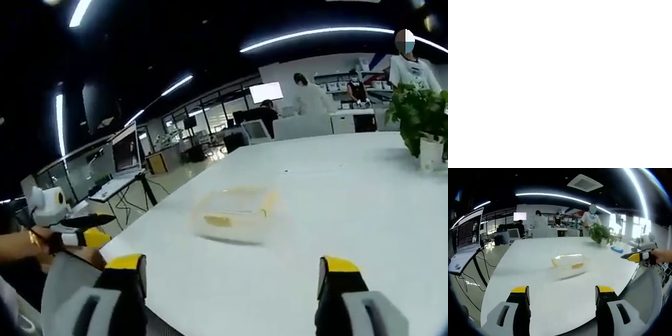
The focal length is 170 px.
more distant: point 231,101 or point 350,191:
point 231,101
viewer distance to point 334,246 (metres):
0.218
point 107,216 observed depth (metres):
0.289
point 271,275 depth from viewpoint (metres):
0.219
